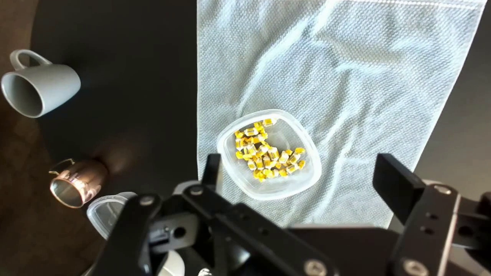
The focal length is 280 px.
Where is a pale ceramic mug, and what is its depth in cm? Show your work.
Pixel: (59, 90)
Opposite edges: (26, 116), (49, 61)
Apparent size = sqrt((49 - 26)^2 + (116 - 61)^2) = 60 px
True size ≈ 12.0 cm
Depth = focal length * true size / apparent size = 280 * 12.0 / 60 = 56.0 cm
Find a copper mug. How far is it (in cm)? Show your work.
Pixel: (90, 176)
Opposite edges: (77, 208), (79, 161)
Apparent size = sqrt((79 - 77)^2 + (208 - 161)^2) = 47 px
True size ≈ 11.1 cm
Depth = focal length * true size / apparent size = 280 * 11.1 / 47 = 66.1 cm
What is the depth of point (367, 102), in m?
0.465
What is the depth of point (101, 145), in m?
0.675
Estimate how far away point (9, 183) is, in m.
2.335
